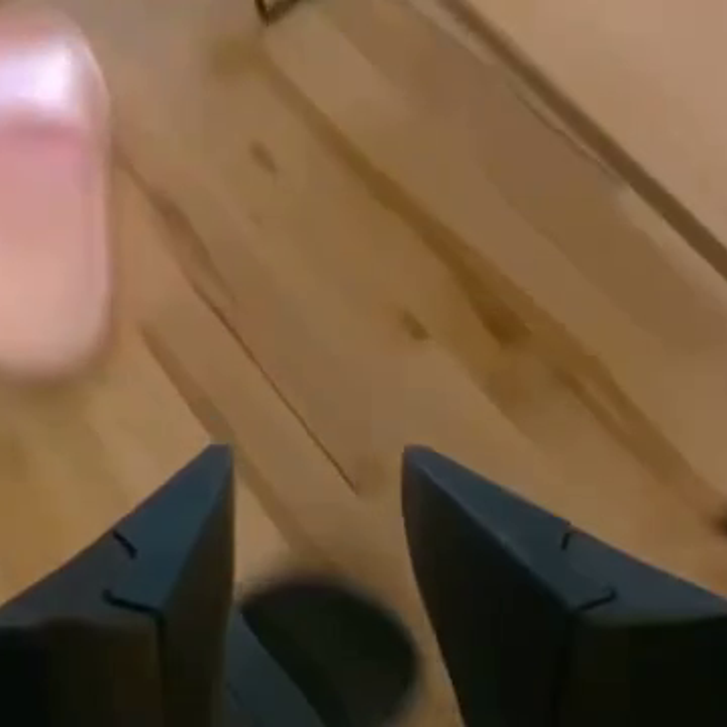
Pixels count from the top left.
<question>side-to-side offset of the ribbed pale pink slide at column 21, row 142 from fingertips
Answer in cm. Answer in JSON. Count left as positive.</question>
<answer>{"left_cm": 16.2}</answer>
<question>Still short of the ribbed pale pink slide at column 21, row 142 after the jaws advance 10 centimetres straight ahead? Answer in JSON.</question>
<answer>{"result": true}</answer>
